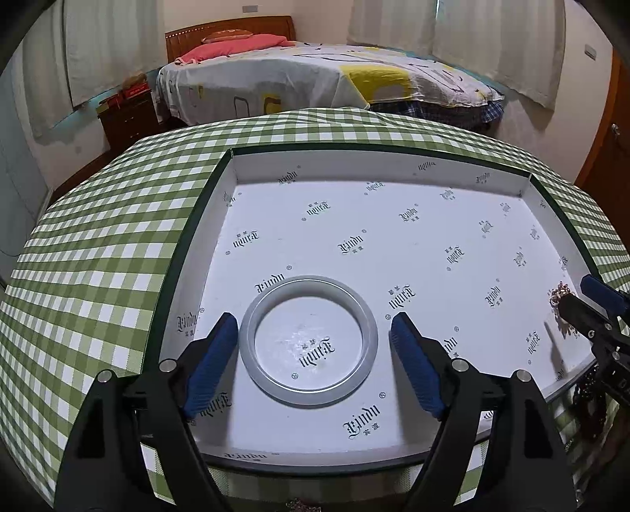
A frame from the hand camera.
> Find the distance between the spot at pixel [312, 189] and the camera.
The range from the camera to the spot at pixel [312, 189] is 19.5 cm.
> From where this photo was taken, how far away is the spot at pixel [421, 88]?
In camera coordinates, the spot at pixel [421, 88] has a depth of 48.4 cm.
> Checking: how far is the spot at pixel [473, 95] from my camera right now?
Looking through the camera, the spot at pixel [473, 95] is about 74.3 cm away.
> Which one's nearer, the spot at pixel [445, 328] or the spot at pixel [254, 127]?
Of the spot at pixel [445, 328] and the spot at pixel [254, 127], the lower depth value goes to the spot at pixel [445, 328].
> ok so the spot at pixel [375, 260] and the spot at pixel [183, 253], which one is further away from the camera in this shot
Measured from the camera, the farther of the spot at pixel [375, 260] and the spot at pixel [183, 253] is the spot at pixel [375, 260].
